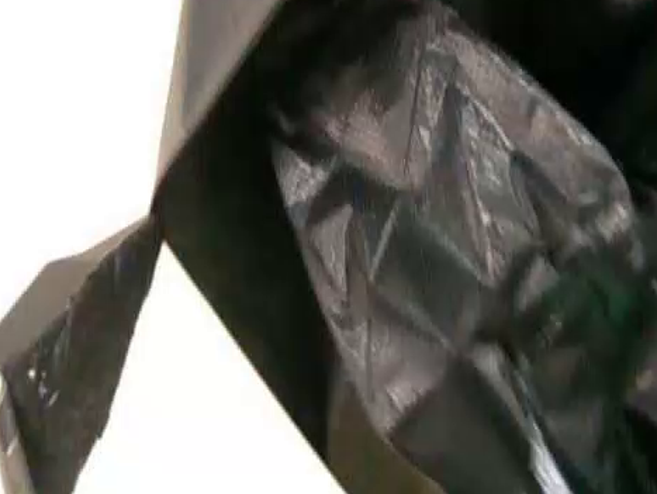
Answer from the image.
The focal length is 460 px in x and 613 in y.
Q1. What distance is pixel (109, 182) from the camera at (cm)?
A1. roughly 21.2 cm

Q2. Estimate how far from the lens pixel (141, 30) is. Give it in cm.
A2. roughly 18.6 cm

Q3. What is the distance between the camera and pixel (117, 21) (cm)?
A3. roughly 18.4 cm

